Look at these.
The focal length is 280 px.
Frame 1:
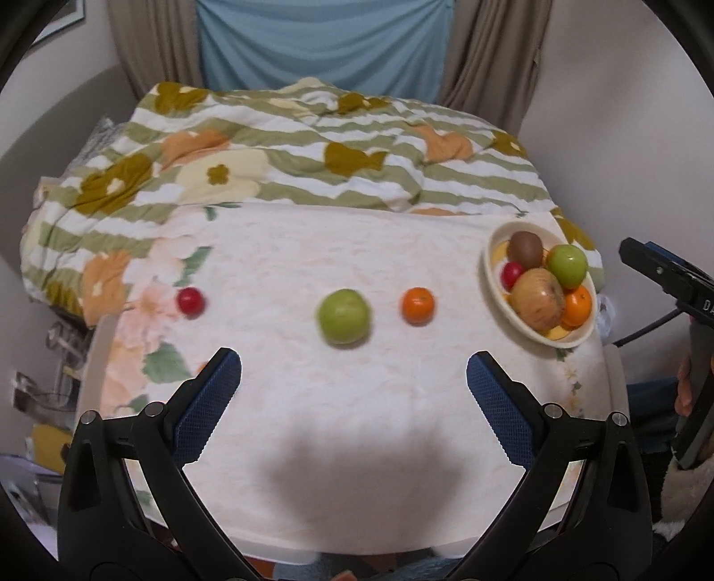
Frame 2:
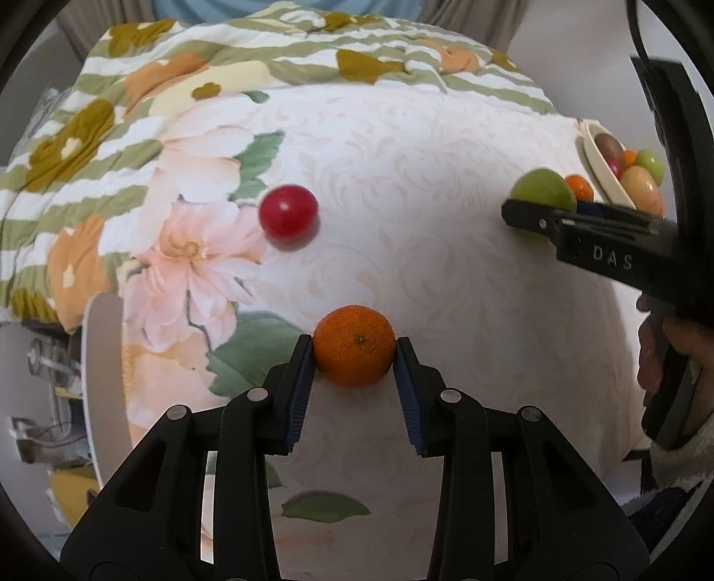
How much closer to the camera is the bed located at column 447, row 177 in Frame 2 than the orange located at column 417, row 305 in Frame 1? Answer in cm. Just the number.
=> 8.4
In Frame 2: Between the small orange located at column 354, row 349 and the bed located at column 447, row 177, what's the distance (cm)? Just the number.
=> 14.8
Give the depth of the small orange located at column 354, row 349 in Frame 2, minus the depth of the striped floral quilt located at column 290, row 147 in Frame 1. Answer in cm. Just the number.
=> -62.7
